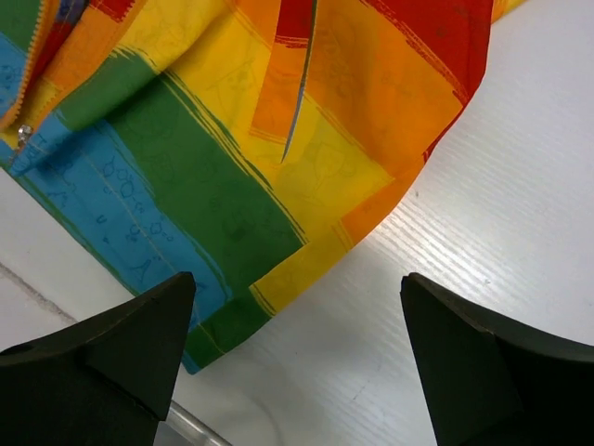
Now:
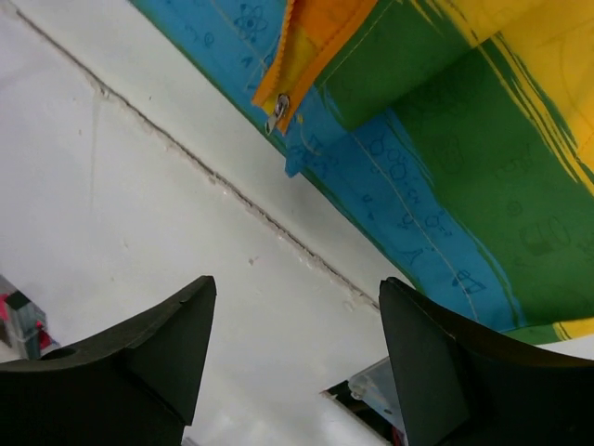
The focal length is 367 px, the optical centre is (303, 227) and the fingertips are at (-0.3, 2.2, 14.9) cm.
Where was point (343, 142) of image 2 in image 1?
[81, 169]
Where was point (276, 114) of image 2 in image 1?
[18, 145]
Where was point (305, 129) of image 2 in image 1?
[39, 139]
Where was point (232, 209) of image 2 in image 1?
out of view
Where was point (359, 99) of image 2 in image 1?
[79, 106]
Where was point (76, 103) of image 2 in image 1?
out of view
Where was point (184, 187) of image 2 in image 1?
out of view
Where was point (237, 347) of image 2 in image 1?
out of view
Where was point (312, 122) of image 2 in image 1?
[45, 132]
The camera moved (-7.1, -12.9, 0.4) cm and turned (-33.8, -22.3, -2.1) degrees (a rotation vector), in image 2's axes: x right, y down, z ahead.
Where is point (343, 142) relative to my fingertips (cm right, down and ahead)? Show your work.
Same point in image 1: (81, 169)
Lens distortion: small
Corrected for the turn = (81, 169) rotated by (33.8, 22.3, 2.1) degrees = (218, -86)
Disparity in y = -86 - 142 = -228 px
Pixels from centre = -86 - 227 = -313 px
Depth = (focal length · move down - pixels from centre · move ahead) / disparity = (367 · (-12.9) - (-313) · 0.4) / (-228) = (-4734.3 - (-125.2)) / (-228) = -4609.1 / (-228) = 20.2 cm
Right of the camera = (x - centre x) · depth / focal length = (343 - 303) · 20.2 / 367 = 2.2 cm
Down from the camera = (y - centre y) · depth / focal length = (142 - 227) · 20.2 / 367 = -4.7 cm
From the fingertips = (right, down, depth) - fingertips = (2.2, -4.7, 20.2) - (-0.3, 2.2, 14.9) = (2.5, -6.9, 5.3) cm
Between the fingers? no
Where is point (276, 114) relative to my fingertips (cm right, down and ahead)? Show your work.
Same point in image 1: (18, 145)
Lens distortion: small
Corrected for the turn = (18, 145) rotated by (33.8, 22.3, 2.1) degrees = (154, -110)
Disparity in y = -110 - 114 = -224 px
Pixels from centre = -110 - 227 = -337 px
Depth = (focal length · move down - pixels from centre · move ahead) / disparity = (367 · (-12.9) - (-337) · 0.4) / (-224) = (-4734.3 - (-134.8)) / (-224) = -4599.5 / (-224) = 20.5 cm
Right of the camera = (x - centre x) · depth / focal length = (276 - 303) · 20.5 / 367 = -1.5 cm
Down from the camera = (y - centre y) · depth / focal length = (114 - 227) · 20.5 / 367 = -6.3 cm
From the fingertips = (right, down, depth) - fingertips = (-1.5, -6.3, 20.5) - (-0.3, 2.2, 14.9) = (-1.2, -8.5, 5.6) cm
Between the fingers? no
